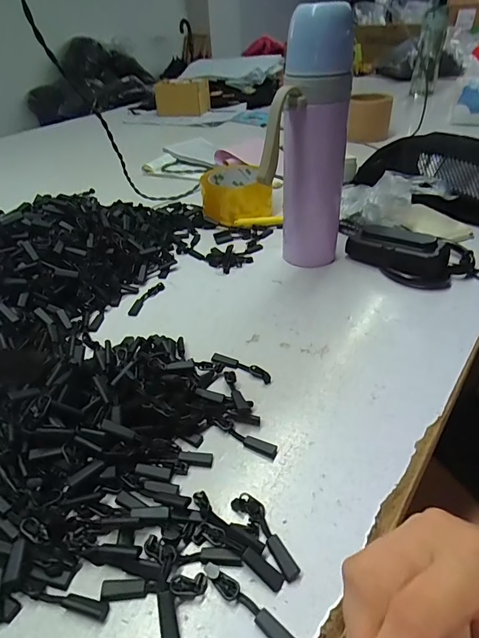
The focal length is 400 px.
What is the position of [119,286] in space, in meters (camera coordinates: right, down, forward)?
(-0.133, -0.036, 0.449)

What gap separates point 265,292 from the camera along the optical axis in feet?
1.444

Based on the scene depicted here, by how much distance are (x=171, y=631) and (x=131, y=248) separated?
381 millimetres

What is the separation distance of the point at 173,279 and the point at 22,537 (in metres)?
0.298

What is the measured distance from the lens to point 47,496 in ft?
0.840

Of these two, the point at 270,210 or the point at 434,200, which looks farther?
the point at 270,210

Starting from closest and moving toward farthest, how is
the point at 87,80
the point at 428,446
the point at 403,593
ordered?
the point at 403,593, the point at 428,446, the point at 87,80

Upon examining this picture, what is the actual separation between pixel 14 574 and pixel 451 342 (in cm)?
36.5

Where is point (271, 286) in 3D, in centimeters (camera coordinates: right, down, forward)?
(3.6, -3.6, 44.8)

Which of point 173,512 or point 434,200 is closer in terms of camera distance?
point 173,512

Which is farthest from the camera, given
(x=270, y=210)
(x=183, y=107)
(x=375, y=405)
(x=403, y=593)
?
(x=183, y=107)

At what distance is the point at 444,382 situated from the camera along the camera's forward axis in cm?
32.9

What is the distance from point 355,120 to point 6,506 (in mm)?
972

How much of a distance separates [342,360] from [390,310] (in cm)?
8.8

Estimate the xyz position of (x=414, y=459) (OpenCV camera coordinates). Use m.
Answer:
(0.120, 0.096, 0.277)

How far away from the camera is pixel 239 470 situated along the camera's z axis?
10.85 inches

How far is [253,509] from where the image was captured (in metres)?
0.251

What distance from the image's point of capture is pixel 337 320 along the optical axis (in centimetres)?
39.5

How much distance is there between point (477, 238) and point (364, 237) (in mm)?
159

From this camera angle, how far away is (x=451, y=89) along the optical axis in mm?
1328

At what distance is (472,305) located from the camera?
40.3 centimetres

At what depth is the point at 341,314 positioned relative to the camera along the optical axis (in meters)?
0.404
